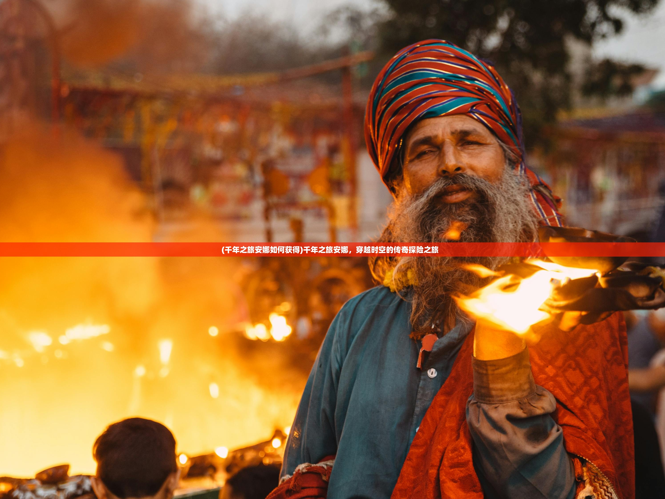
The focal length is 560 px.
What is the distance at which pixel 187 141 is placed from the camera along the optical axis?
10.1 m

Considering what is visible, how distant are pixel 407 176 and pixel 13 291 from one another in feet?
23.6

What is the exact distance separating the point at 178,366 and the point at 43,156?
11.9ft

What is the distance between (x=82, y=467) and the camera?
5.13m

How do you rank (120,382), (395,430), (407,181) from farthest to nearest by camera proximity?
(120,382)
(407,181)
(395,430)

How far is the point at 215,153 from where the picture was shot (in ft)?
35.0

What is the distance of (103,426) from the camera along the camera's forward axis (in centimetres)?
562

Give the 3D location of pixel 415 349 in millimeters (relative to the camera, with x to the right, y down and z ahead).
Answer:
(265, 318, 1771)

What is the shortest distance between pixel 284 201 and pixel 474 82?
25.3 feet

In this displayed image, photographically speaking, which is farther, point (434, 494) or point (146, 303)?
point (146, 303)

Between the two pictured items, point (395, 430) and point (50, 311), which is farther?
point (50, 311)

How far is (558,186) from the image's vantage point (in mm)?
14795

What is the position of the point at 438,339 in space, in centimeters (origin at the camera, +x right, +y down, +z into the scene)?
(32, 28, 169)

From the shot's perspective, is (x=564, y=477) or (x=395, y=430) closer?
(x=564, y=477)

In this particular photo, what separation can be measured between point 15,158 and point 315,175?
388 centimetres

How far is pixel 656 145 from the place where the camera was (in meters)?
15.5

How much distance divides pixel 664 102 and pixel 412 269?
1322cm

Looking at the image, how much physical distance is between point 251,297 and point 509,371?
17.3 ft

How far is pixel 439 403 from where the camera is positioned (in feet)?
4.99

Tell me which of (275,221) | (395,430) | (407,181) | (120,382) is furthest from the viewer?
(275,221)

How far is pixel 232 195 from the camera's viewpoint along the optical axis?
37.5 ft

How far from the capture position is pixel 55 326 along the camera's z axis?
7.26 m

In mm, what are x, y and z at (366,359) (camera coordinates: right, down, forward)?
(110, 355, 1793)
